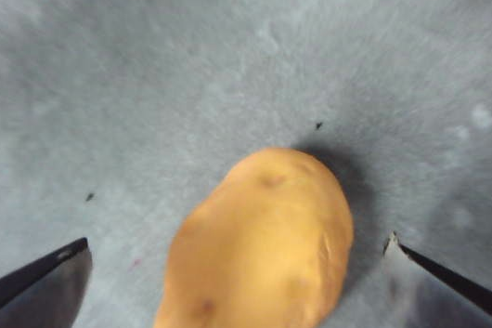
Question: what's the side-to-side gap from the fingers to the potato
Answer: 7 millimetres to the right

Question: distance from camera to the potato?
Answer: 140 millimetres

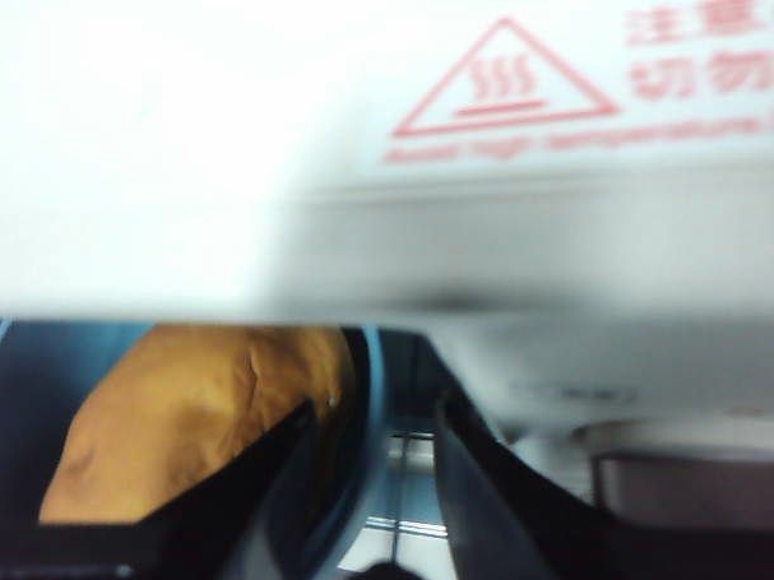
Question: what's the side-to-side gap from the fingers to the potato at (202, 422)
Answer: 39 millimetres to the left

Question: distance from camera to the potato at (202, 422)?
Answer: 130 millimetres

